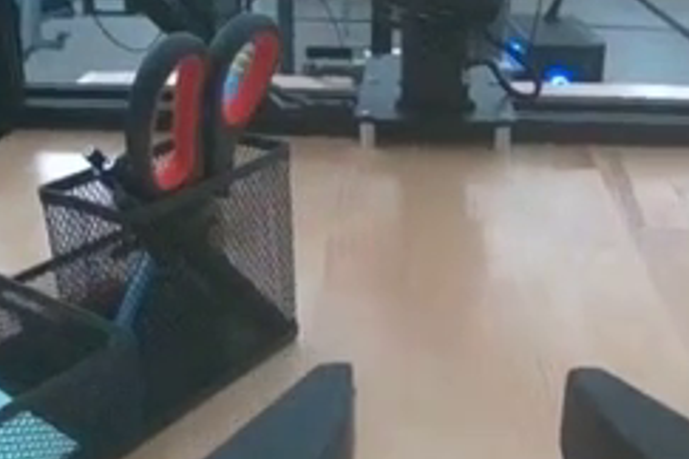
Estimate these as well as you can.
> What length does the red-handled scissors have?
a) 14.2 cm
b) 7.7 cm
c) 26.0 cm
d) 47.8 cm
b)
> what is distance of the red-handled scissors to the camera
a) 79.1 cm
b) 23.1 cm
c) 52.5 cm
d) 34.8 cm
d)
